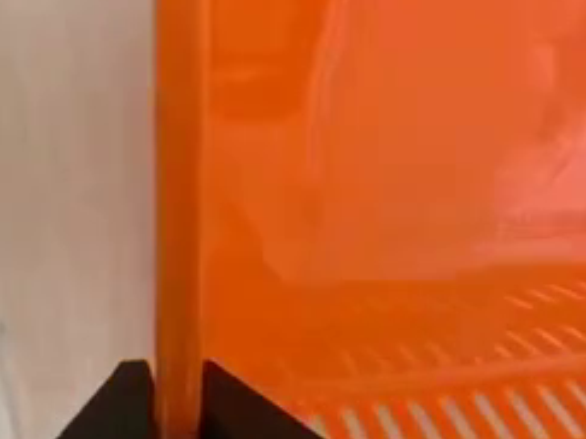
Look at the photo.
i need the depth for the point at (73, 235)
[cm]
29.6 cm.

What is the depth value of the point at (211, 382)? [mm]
99 mm.

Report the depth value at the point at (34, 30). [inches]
10.8 in.

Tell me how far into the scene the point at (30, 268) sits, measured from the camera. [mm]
294 mm.

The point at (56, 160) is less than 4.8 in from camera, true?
No.

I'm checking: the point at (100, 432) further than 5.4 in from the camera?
No.

